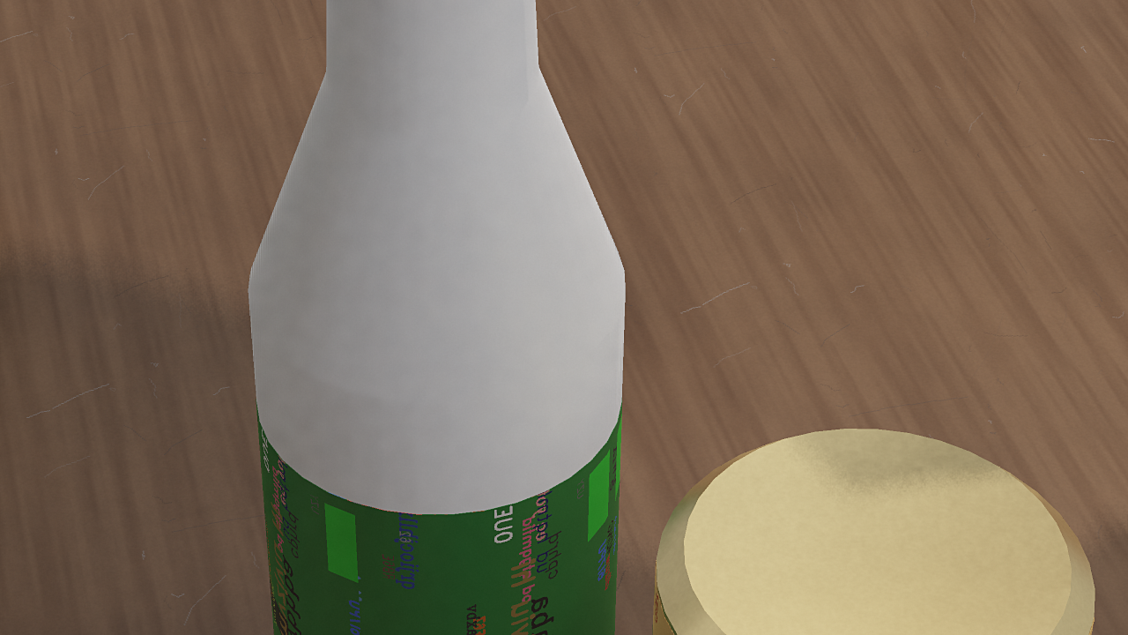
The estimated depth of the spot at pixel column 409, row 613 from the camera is 43.9 cm.
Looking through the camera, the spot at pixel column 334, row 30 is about 39.7 cm away.
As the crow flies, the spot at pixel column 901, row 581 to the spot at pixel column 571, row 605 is 6.8 cm.
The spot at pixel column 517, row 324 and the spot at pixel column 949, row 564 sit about 7.4 cm from each other.
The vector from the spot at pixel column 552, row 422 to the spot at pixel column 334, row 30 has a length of 7.1 cm.
